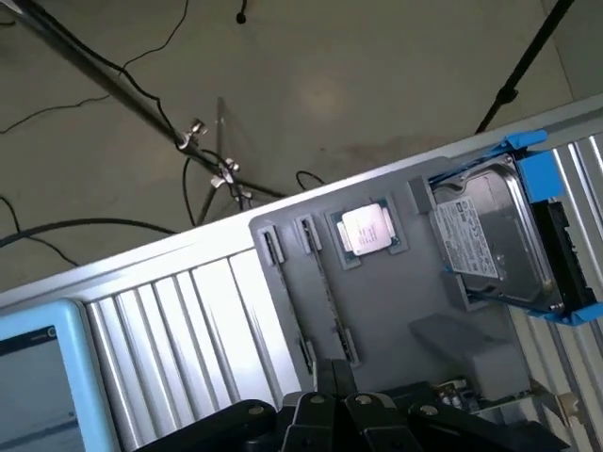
Looking at this photo, what's the depth of the ribbed aluminium tabletop at [187, 319]? Tell me briefly.
Answer:
36.6 cm.
Looking at this photo, what's the depth of the grey floor at [331, 94]? Tell me briefly.
Answer:
126.0 cm.
Looking at this photo, what's the depth of the thin strip at [324, 292]? Tell me briefly.
Answer:
35.3 cm.
Looking at this photo, what's the depth of the silver hard drive at [491, 235]? Tell me briefly.
Answer:
25.1 cm.
Looking at this photo, what's the depth of the square silver processor at [367, 230]? Tell me briefly.
Answer:
34.4 cm.
